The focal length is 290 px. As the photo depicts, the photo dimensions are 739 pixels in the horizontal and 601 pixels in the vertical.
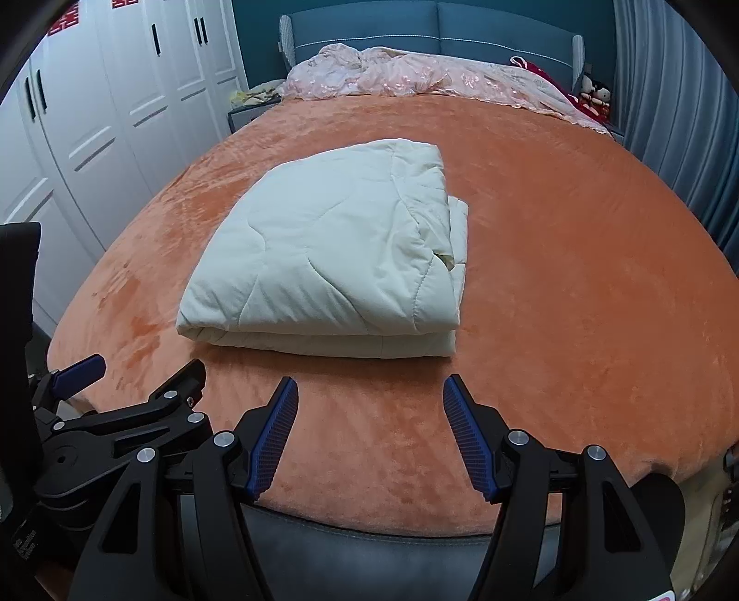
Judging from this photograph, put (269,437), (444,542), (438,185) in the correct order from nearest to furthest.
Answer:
(269,437) < (444,542) < (438,185)

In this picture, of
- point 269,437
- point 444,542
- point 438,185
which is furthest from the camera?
point 438,185

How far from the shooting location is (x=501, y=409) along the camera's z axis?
212mm

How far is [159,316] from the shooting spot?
30.6cm

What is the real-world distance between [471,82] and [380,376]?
4.806ft

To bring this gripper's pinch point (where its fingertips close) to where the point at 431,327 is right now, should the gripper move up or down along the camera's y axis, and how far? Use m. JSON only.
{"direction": "up", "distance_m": 0.025}

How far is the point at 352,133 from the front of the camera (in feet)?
2.185

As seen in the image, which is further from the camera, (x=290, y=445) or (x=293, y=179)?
(x=293, y=179)

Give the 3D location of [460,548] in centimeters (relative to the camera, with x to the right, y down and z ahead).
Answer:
(7.2, 19.1, 16.2)

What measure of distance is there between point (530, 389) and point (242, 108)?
2160mm

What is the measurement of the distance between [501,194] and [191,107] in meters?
1.793

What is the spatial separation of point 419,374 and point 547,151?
0.748 meters

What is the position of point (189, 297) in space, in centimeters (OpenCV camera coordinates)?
(-17.0, -1.3, 23.1)

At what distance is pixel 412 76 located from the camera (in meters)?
1.007

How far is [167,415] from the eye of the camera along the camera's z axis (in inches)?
3.62

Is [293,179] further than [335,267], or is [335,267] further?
[293,179]

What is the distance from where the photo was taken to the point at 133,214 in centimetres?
96.9

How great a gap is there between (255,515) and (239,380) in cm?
13.1

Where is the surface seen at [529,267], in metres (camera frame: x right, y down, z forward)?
(0.196, -0.053, 0.313)

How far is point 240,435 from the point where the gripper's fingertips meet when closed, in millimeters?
65

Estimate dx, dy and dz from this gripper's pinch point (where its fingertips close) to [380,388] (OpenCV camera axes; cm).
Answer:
(0.8, 2.9, 10.7)

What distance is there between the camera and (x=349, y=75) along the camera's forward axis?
106.7 centimetres

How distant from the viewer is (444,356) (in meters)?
0.241

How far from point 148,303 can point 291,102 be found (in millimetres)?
1325

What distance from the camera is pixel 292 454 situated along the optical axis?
0.208 metres

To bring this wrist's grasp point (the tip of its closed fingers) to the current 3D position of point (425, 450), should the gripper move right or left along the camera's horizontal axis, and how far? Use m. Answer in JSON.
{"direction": "right", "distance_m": 0.042}

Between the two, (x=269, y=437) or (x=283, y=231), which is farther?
(x=283, y=231)
